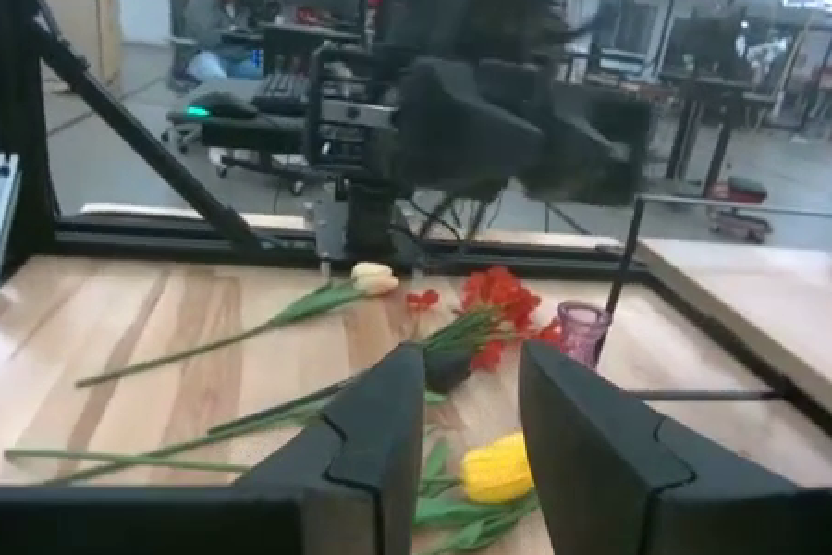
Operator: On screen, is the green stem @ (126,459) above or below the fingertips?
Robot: below
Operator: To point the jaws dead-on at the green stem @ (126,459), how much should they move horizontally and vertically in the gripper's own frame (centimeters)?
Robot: left by 19.4 cm / down by 19.6 cm
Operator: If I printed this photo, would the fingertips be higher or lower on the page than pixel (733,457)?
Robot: higher
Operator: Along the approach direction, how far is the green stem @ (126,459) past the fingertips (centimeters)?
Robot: 21.4 cm
